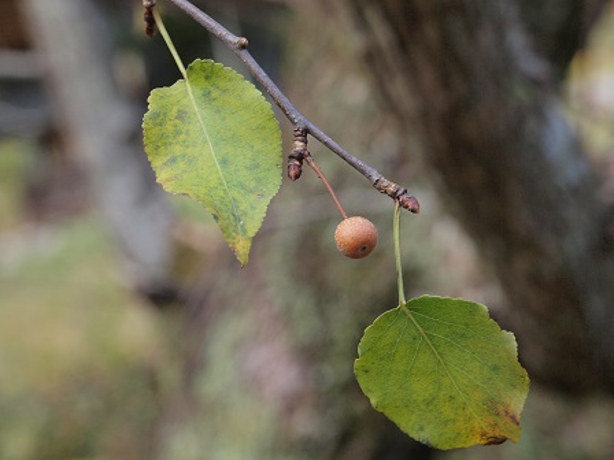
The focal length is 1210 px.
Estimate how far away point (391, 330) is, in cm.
32.0
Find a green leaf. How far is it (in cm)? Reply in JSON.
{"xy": [217, 148], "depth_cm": 31.9}
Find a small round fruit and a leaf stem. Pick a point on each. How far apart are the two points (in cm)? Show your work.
Small round fruit: pixel (355, 237), depth ≈ 31.2 cm
Leaf stem: pixel (398, 253), depth ≈ 30.8 cm
Gap in the image plane ≈ 1.1 cm
Depth gap = 31.2 − 30.8 = 0.4 cm
Straight-line distance = √(gap in the image plane² + depth gap²) = √(1.1² + 0.4²) = 1.2 cm
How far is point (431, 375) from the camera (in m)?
0.321
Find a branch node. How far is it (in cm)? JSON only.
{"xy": [298, 154], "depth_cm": 31.7}
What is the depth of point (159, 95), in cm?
32.8
